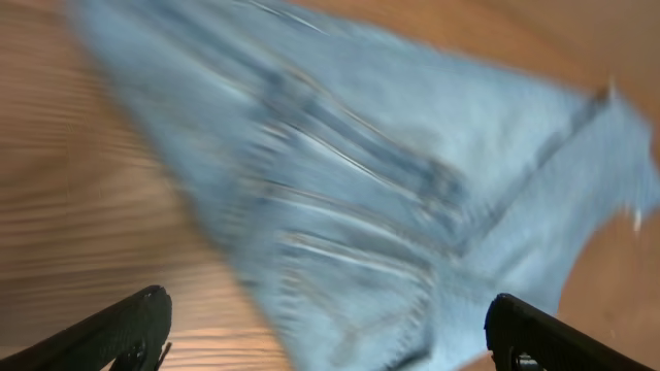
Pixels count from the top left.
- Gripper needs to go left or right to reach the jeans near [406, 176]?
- I'm going with right.
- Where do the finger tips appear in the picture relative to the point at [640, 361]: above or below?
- In the picture, the finger tips are above the point at [640, 361].
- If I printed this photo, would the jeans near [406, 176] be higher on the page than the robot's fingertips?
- Yes.
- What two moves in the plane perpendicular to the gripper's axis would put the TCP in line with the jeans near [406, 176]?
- Go 79 millimetres right and 72 millimetres down.
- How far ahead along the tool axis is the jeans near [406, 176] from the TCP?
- 247 millimetres ahead.
